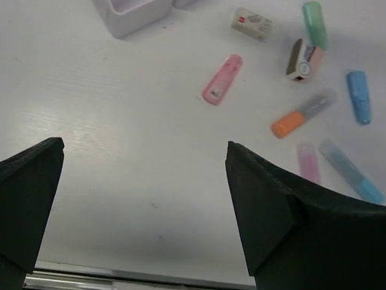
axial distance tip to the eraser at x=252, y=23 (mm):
310
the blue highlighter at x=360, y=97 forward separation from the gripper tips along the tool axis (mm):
232
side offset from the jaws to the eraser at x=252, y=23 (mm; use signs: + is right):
+150
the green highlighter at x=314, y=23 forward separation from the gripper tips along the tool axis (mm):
333
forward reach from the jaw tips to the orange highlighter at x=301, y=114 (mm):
197
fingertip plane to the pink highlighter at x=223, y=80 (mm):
230
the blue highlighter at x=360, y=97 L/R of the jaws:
right
